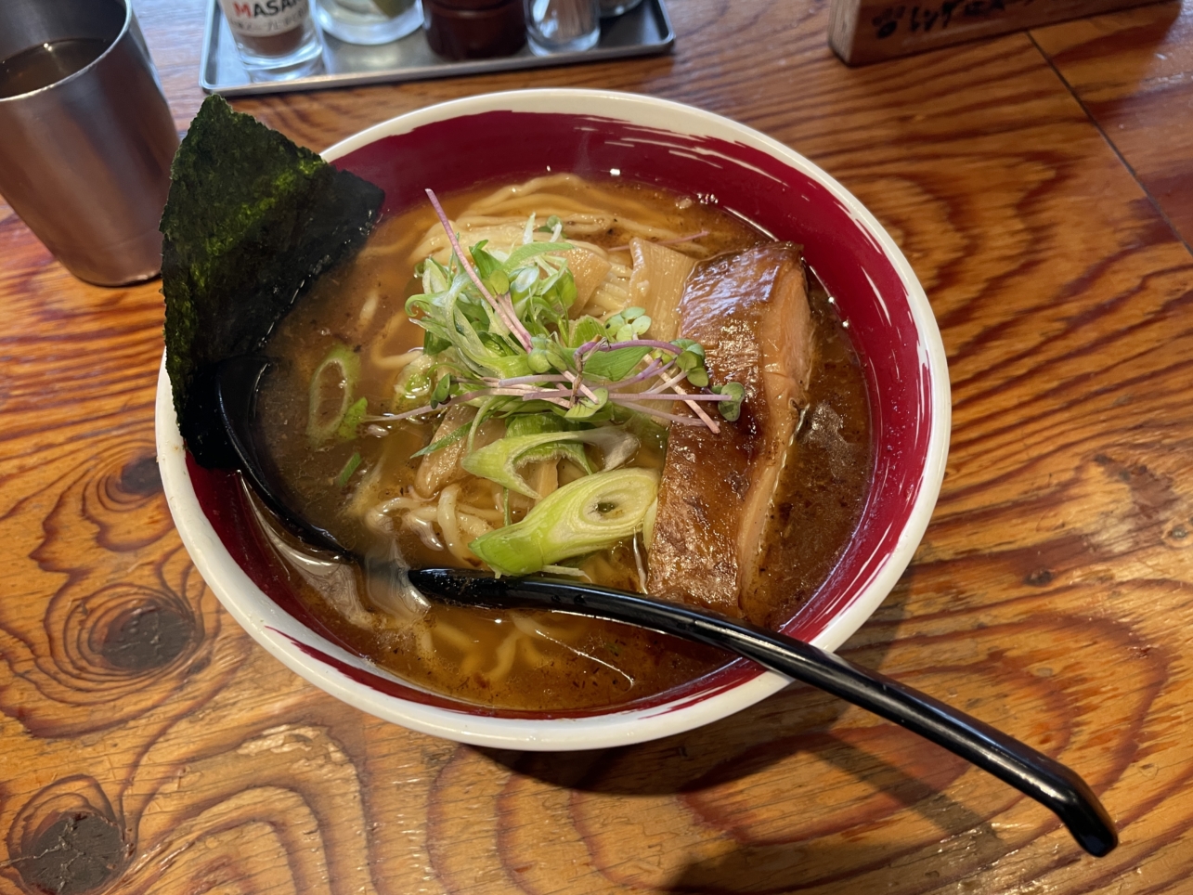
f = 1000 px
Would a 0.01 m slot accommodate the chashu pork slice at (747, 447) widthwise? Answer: no
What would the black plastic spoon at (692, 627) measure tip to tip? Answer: 0.213 m
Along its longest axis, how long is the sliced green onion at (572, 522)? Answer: 0.050 m
